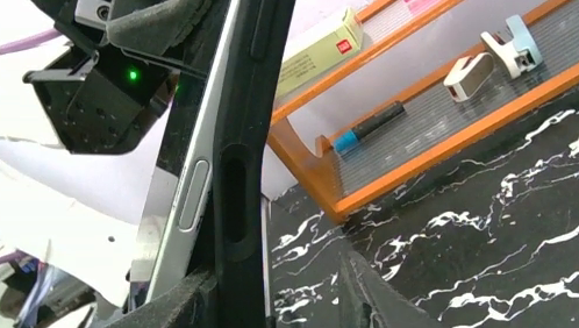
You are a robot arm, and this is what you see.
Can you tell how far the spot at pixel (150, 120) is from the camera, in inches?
Maybe 12.5 in.

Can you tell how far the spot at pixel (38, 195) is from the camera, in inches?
Maybe 17.6 in.

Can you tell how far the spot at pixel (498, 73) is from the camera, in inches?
Maybe 23.0 in.

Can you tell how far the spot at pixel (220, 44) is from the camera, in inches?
Maybe 4.9 in.

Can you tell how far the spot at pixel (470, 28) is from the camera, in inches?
Maybe 26.8 in.

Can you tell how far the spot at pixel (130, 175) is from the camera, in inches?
Maybe 29.5 in.

